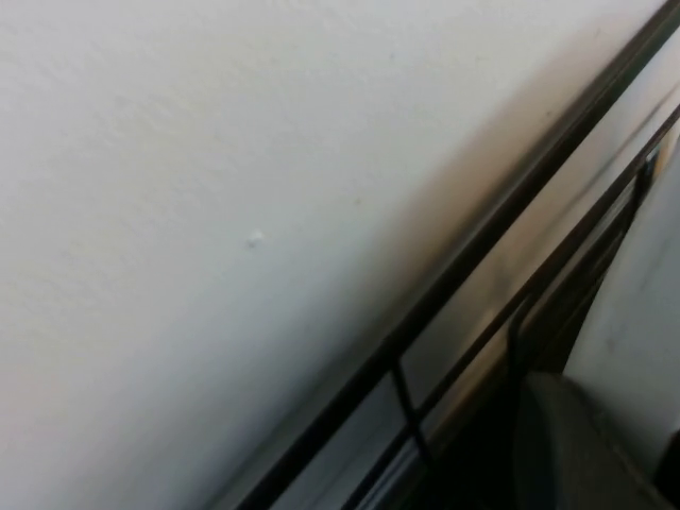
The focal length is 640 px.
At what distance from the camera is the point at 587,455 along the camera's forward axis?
8.6 centimetres

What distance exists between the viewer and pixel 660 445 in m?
0.096

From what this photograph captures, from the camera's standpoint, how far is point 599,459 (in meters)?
0.085

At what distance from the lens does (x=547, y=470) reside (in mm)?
92

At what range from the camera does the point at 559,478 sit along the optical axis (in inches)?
3.27

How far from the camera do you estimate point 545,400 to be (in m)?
0.104

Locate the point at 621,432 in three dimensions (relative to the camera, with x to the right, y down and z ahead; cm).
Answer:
(4.2, 2.6, 9.9)

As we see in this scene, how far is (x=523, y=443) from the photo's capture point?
11.7cm

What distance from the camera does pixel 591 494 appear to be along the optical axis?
0.077 m

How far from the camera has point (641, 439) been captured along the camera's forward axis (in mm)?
99
